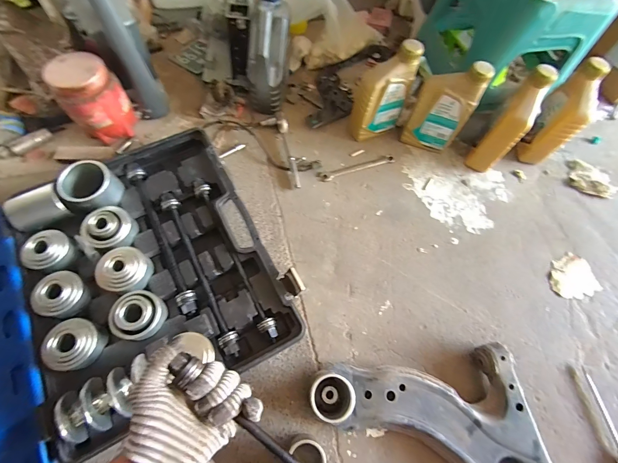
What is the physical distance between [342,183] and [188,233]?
1.173 ft

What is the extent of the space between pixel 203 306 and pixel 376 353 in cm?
32.7

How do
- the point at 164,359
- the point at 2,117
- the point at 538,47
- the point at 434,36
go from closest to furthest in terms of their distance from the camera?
1. the point at 164,359
2. the point at 538,47
3. the point at 2,117
4. the point at 434,36

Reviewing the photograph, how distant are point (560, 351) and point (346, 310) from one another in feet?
1.356

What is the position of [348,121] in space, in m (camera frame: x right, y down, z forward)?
(0.099, -0.276, 0.759)

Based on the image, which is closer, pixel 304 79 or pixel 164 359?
pixel 164 359

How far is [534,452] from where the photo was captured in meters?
0.466

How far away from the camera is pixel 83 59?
60.3 centimetres

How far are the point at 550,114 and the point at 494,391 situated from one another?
0.616 m

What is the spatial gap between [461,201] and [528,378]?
37.7 centimetres

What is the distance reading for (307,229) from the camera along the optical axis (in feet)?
2.148

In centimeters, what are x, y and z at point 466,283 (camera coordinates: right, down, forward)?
(33.0, 10.9, 63.1)

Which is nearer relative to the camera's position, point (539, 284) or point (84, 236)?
point (84, 236)

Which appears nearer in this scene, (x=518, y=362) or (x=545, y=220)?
(x=518, y=362)

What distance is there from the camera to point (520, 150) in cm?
75.8

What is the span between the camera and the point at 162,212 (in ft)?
2.007

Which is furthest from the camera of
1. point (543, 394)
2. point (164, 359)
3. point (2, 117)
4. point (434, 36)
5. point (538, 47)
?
point (434, 36)

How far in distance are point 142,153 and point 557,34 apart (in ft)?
2.824

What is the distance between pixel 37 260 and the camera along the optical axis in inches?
19.87

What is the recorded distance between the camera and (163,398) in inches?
12.21

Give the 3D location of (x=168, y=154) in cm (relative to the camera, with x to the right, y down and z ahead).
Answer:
(-30.3, -16.6, 65.2)

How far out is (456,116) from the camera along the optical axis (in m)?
0.654

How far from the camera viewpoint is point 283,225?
2.143 feet
